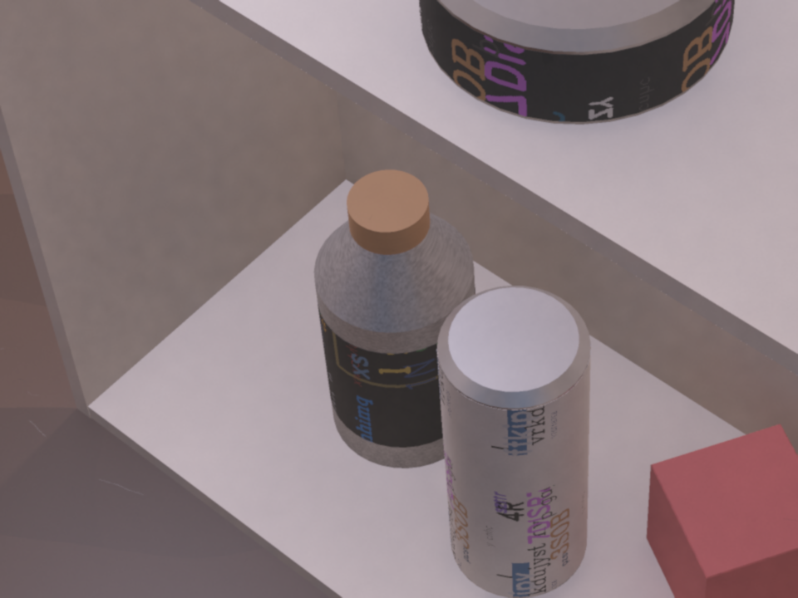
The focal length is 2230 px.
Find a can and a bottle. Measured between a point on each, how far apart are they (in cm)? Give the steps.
Can: pixel (516, 438), depth: about 76.7 cm
Bottle: pixel (389, 317), depth: about 82.4 cm
Difference in the image plane: about 6.0 cm
Depth difference = 82.4 - 76.7 = 5.7 cm
Total distance = sqrt(difference in the image plane^2 + depth difference^2) = sqrt(6.0^2 + 5.7^2) = 8.3 cm
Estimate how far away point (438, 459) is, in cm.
89.7
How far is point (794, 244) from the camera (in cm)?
55.8
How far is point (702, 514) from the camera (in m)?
0.814
